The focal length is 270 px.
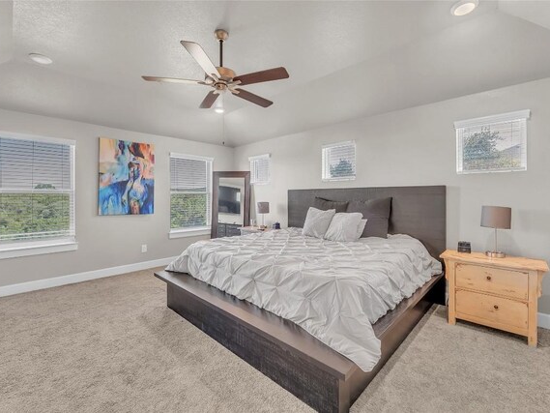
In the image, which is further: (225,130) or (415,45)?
(225,130)

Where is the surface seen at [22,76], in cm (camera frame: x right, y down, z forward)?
(-299, -153, 326)

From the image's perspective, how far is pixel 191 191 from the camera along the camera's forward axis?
574cm

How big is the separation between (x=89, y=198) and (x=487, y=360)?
5.36 meters

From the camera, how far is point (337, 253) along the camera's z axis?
2.72 metres

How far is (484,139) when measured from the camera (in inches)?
122

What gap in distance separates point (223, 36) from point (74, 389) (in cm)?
306

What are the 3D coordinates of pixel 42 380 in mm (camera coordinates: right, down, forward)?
(-1686, 1260, 1989)

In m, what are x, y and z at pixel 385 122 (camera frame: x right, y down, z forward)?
(1.60, -1.22, 3.89)

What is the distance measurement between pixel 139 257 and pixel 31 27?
3562 millimetres

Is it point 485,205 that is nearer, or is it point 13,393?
point 13,393

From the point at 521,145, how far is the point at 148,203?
5434 mm

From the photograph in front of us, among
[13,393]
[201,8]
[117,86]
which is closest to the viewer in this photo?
[13,393]

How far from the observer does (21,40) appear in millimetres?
2654

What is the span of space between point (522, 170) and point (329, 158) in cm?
251

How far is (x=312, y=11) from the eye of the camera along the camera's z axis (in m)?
2.31

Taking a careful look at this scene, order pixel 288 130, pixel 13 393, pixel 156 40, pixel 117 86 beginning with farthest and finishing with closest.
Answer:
pixel 288 130
pixel 117 86
pixel 156 40
pixel 13 393

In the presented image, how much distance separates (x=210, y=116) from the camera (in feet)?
16.6

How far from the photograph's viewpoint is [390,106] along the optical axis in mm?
3727

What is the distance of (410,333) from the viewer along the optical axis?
8.50ft

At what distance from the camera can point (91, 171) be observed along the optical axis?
439cm

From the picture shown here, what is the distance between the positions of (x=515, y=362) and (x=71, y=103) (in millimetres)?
5734
